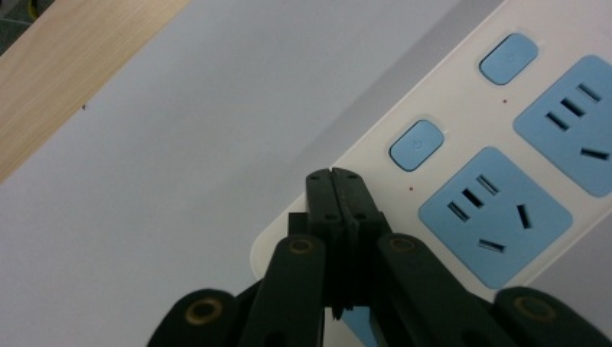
[INFO] grip width for the small blue button at pixel <513, 54>: 1 cm
[INFO] the small blue button at pixel <513, 54> len: 2 cm
[INFO] distance from the small blue button at pixel <513, 54> to the power strip at pixel <481, 162>: 4 cm
